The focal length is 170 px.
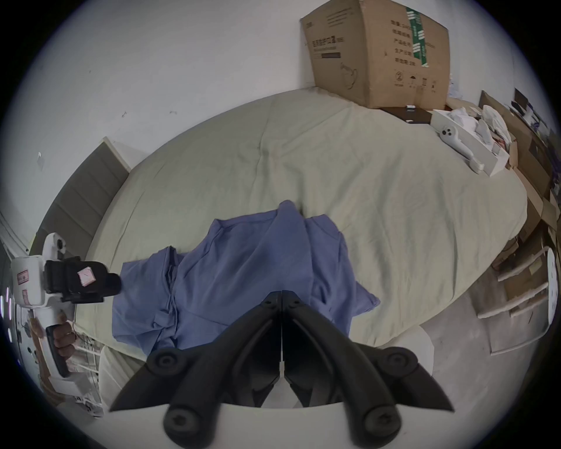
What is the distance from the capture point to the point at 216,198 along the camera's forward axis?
0.330 meters

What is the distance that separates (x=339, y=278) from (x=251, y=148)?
1.301 feet

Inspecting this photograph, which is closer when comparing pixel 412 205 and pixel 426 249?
pixel 426 249

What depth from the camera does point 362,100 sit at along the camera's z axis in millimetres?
471

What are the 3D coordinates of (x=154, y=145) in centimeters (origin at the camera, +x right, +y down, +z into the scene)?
(-90.4, -57.4, 88.0)

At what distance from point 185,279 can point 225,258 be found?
85mm

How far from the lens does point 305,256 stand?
0.566ft

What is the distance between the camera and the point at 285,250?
18.8 centimetres

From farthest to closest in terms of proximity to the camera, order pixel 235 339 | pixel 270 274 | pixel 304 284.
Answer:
pixel 270 274, pixel 304 284, pixel 235 339

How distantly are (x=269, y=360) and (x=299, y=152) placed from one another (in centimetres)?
36.9

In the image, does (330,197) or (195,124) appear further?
(195,124)

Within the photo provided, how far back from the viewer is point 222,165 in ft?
1.329

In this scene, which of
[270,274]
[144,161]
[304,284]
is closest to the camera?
[304,284]

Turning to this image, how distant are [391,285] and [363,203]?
130mm

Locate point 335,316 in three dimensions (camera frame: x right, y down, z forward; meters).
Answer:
(0.052, 0.087, 0.136)

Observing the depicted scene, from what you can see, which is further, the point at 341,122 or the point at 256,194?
the point at 341,122

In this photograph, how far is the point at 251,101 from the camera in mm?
820

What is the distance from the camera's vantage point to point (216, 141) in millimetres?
536

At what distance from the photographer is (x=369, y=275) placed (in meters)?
0.179

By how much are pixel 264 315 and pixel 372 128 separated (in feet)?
1.633

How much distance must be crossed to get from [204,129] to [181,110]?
337 mm

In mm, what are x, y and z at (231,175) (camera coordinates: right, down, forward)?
(-114, -114, 363)

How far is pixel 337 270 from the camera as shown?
16.1 cm
